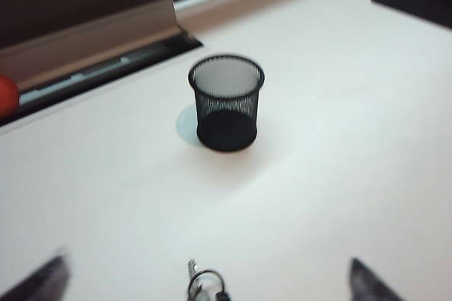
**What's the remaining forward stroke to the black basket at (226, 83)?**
roughly 36.7 cm

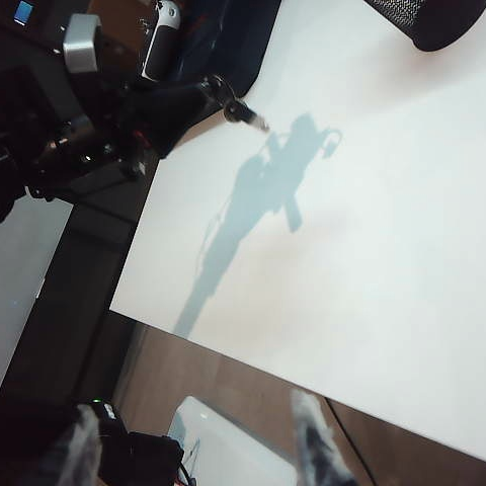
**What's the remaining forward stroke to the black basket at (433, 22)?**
roughly 39.6 cm

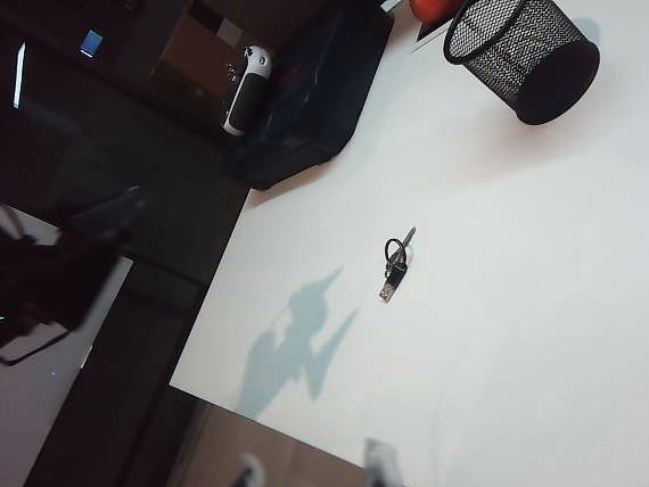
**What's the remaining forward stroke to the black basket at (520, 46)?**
roughly 37.7 cm

